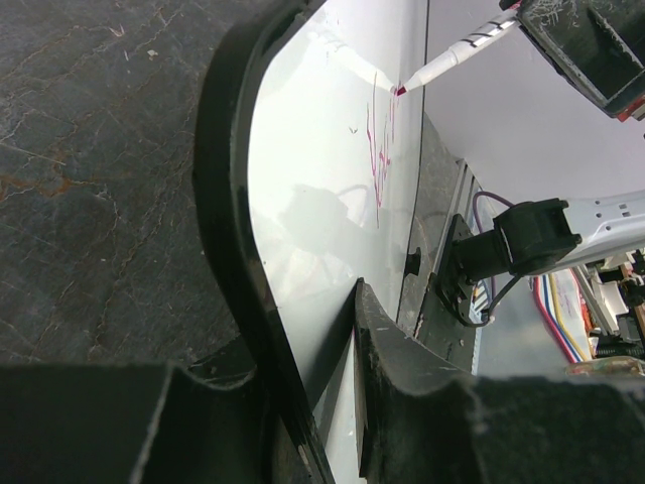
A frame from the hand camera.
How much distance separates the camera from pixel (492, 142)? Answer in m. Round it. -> 0.77 meters.
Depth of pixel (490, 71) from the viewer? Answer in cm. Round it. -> 69 centimeters.
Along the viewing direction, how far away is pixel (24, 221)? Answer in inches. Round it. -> 8 inches.
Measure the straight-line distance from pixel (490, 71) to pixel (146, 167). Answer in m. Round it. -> 0.65 meters.
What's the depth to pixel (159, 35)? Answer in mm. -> 301 millimeters.
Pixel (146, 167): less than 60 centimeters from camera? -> Yes.
